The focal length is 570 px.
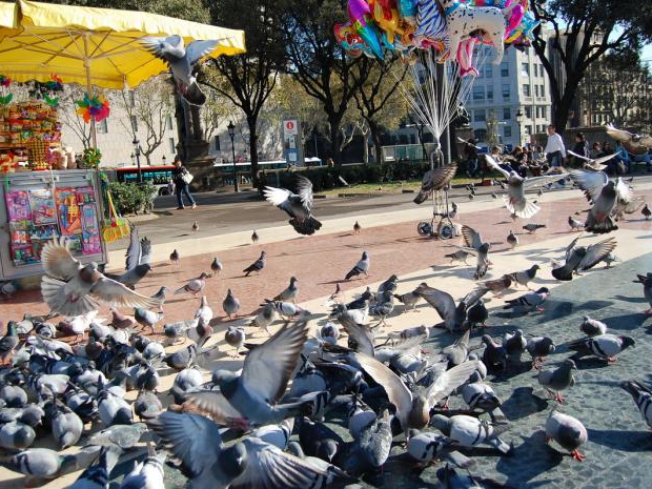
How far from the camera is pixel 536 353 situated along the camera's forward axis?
165 inches

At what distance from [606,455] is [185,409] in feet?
7.60

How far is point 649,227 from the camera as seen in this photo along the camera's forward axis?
1002 centimetres

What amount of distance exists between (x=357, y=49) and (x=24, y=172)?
31.2ft

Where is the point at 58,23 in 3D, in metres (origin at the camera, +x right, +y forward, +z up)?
(-3.62, 7.67, 2.99)

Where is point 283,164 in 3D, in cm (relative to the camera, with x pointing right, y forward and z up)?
(-449, 6015, 841)

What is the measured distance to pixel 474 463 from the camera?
302 centimetres

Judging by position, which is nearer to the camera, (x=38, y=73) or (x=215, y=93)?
(x=38, y=73)

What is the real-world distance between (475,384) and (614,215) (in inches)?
199

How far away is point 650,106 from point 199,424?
73390 mm

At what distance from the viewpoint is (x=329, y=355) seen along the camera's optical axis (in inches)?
161

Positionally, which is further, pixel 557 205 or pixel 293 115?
pixel 293 115

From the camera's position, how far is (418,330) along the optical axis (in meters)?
5.00

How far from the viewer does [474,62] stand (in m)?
14.1

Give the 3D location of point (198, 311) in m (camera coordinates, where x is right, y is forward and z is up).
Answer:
(-1.33, 5.94, -0.70)

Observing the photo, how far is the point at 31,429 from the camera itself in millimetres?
3392

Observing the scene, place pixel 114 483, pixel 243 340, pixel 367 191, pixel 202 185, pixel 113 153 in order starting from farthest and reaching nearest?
pixel 113 153 → pixel 202 185 → pixel 367 191 → pixel 243 340 → pixel 114 483

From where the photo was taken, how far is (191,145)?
106 ft

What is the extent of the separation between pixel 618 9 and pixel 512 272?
2466cm

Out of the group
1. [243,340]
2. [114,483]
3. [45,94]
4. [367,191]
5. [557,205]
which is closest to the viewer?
[114,483]

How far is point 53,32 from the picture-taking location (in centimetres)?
1000

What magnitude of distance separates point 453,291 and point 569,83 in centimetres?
2791
